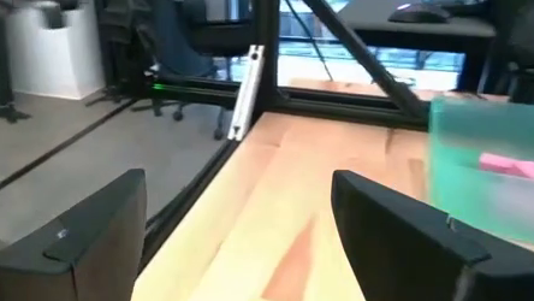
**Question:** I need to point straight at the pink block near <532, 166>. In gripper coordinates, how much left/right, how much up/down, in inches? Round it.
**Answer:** It's 13 in to the right and 5 in down.

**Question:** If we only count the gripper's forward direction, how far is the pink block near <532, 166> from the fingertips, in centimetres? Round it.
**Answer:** Looks like 27 cm.

